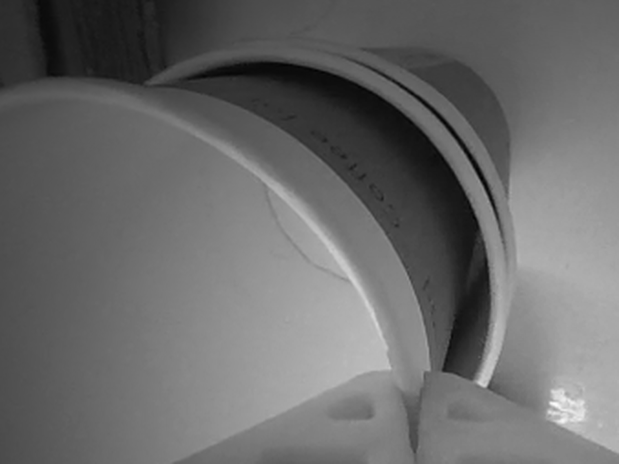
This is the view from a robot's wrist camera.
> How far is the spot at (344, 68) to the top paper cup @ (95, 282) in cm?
About 6.6 cm
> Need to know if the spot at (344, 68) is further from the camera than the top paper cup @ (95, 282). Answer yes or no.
No
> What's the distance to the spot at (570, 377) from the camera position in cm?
About 26.0 cm
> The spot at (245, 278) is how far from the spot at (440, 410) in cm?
About 9.8 cm
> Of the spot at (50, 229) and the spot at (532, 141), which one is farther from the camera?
The spot at (532, 141)
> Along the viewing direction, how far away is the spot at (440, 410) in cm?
About 8.2 cm
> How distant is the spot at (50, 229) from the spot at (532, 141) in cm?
About 15.9 cm
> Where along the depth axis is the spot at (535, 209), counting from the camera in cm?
About 24.2 cm
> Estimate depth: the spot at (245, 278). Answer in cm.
About 17.4 cm
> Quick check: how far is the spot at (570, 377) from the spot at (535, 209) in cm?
About 6.6 cm
